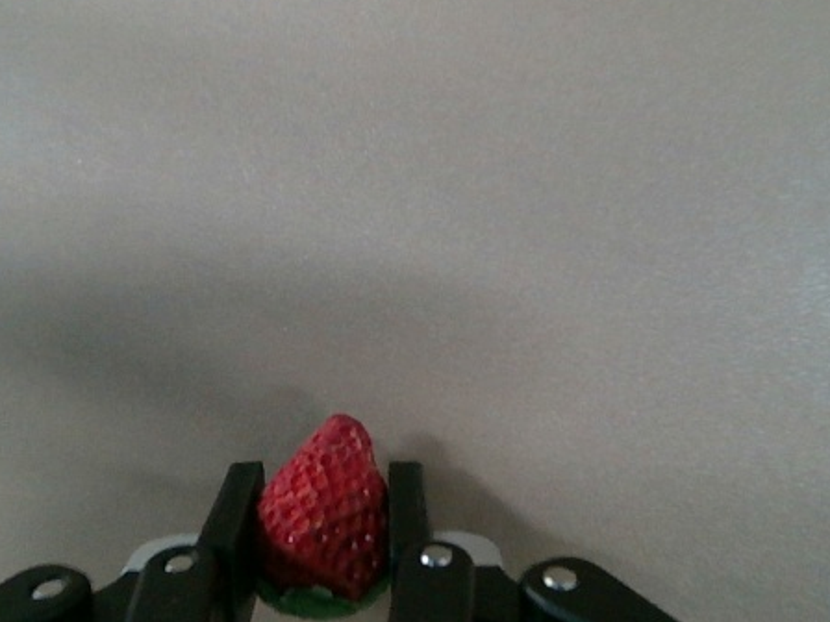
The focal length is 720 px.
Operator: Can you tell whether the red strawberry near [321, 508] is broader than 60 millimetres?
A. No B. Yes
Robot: A.
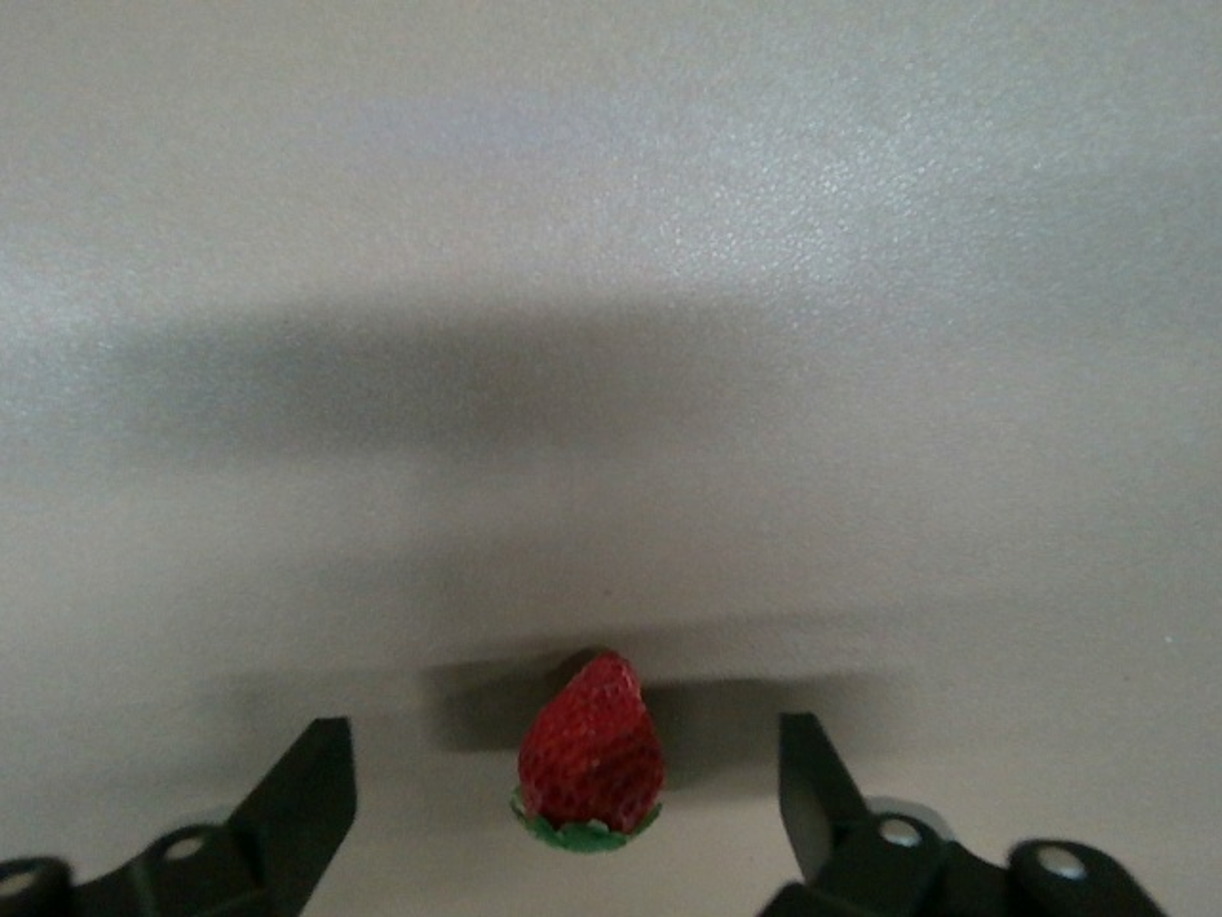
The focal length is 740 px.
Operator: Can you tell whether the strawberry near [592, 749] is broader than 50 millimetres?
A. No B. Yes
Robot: A.
